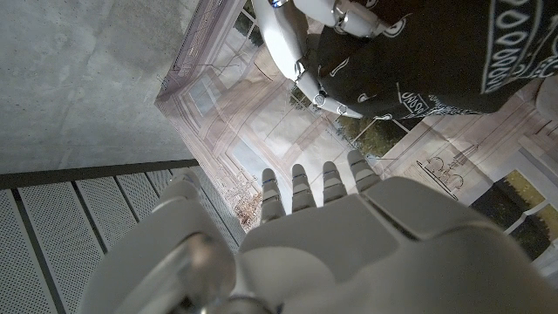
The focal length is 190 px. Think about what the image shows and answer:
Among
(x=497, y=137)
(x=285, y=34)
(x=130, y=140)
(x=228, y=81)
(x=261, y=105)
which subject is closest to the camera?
(x=285, y=34)

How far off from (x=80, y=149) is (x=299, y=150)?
4.029ft

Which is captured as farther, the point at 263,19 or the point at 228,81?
the point at 228,81

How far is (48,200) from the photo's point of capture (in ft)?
3.123

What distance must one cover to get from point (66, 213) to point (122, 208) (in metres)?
0.233

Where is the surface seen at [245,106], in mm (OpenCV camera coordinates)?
(-103, -176, 671)

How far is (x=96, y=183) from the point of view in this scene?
1.151 metres

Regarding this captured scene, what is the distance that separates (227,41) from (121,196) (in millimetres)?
1085

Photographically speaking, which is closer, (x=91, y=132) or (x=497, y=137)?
(x=497, y=137)

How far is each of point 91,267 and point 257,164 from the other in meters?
0.950

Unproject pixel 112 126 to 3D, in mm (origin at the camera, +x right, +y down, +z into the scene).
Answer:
(-903, -181, 1080)

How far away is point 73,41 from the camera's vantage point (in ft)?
2.378

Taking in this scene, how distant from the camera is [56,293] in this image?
78.6 centimetres

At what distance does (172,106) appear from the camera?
2.816 feet

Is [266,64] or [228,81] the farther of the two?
[228,81]

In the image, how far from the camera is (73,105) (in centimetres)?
87.8

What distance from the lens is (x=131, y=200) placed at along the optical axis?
1230 millimetres

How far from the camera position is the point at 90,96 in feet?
2.936

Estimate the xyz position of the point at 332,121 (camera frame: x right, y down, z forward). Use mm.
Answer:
(161, -104, 541)

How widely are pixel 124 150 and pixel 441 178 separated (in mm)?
1582

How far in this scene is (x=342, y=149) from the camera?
0.520m

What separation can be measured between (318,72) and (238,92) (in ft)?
1.713

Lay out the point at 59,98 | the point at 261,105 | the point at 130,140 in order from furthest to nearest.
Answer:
the point at 130,140 > the point at 59,98 > the point at 261,105
